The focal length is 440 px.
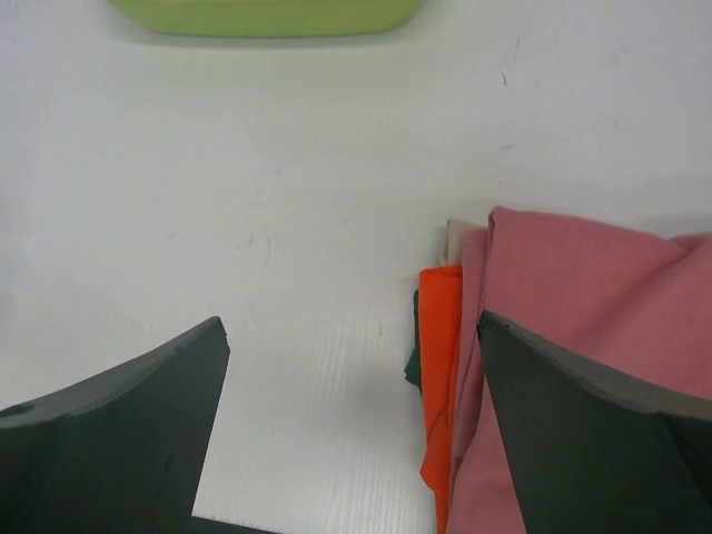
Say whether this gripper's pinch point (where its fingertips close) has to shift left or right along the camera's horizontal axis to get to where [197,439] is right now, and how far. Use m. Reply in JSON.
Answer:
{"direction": "left", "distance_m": 0.043}

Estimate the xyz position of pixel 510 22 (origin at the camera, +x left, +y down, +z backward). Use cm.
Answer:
(-14.5, -23.8, -40.9)

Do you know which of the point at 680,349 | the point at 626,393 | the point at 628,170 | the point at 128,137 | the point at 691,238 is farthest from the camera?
the point at 128,137

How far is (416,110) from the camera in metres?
0.400

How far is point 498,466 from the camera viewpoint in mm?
267

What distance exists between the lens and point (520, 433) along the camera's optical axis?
11.4 cm

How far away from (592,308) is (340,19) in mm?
323

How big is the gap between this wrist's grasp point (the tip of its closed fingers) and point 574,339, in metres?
0.195

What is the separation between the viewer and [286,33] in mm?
416

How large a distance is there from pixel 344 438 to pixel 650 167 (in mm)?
343

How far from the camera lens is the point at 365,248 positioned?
14.81 inches

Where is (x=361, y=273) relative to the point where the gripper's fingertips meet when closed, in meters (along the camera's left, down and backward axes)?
(-0.004, -0.017, -0.222)

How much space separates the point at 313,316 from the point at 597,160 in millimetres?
280

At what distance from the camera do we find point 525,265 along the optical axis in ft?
0.971

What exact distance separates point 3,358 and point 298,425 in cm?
27.8

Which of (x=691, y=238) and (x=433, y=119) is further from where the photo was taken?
(x=433, y=119)

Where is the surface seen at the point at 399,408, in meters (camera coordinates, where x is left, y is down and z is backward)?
(-0.034, 0.108, -0.345)

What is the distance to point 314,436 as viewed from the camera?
0.347 meters

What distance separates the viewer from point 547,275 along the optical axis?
0.958 ft

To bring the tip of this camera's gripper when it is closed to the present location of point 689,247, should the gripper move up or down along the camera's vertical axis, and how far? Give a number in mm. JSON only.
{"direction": "up", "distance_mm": 35}

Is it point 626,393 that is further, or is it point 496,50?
point 496,50

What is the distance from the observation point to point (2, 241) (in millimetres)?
413

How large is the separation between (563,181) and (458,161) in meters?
0.091

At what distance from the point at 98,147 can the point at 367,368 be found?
0.339 metres

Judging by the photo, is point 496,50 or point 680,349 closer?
point 680,349

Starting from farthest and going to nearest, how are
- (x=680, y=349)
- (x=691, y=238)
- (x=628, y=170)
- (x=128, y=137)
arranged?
1. (x=128, y=137)
2. (x=628, y=170)
3. (x=691, y=238)
4. (x=680, y=349)

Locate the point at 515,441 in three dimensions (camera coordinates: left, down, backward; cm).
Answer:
(-4.3, 4.6, -11.8)
